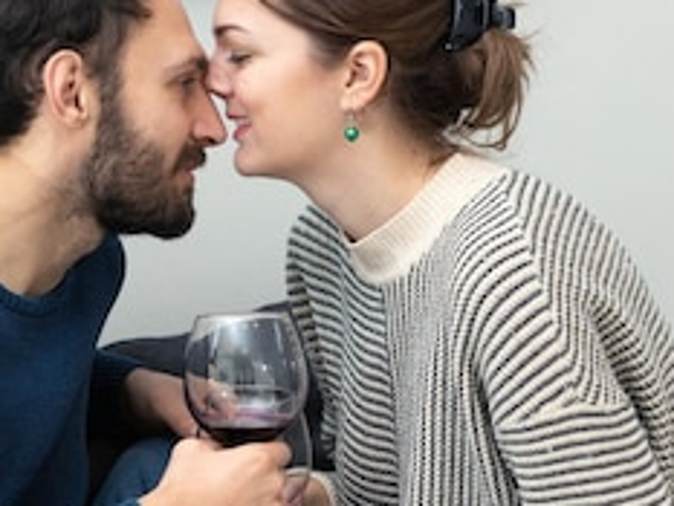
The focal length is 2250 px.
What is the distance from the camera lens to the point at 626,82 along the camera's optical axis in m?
2.73

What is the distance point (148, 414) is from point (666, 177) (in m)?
1.02

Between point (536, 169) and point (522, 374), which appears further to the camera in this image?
point (536, 169)

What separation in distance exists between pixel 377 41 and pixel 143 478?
0.44m

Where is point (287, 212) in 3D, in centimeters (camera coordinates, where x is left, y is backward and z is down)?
(5, -247, -4)

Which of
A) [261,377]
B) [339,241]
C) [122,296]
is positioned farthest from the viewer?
[122,296]

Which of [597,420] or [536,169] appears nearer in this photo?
[597,420]

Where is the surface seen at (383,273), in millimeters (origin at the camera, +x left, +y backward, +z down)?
(-38, -1866, 17)

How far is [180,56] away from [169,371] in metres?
0.44

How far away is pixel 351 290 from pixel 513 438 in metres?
0.27

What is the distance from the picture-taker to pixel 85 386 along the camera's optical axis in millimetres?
1905

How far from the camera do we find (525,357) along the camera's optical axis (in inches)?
67.7

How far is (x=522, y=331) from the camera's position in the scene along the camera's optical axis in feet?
5.66

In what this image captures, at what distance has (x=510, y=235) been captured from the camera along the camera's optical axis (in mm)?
1760

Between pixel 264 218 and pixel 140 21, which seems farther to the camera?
pixel 264 218

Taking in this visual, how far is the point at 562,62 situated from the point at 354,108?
2.98 feet

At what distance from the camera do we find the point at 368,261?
1878mm

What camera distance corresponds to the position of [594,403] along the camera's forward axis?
5.63 feet

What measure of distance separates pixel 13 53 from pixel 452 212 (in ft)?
1.21

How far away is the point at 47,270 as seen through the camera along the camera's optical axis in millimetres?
1811

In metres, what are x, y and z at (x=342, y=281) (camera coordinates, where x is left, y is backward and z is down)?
(-0.01, -1.97, 0.03)

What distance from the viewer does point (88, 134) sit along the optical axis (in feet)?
5.78

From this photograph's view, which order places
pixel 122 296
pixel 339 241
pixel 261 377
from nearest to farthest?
pixel 261 377
pixel 339 241
pixel 122 296
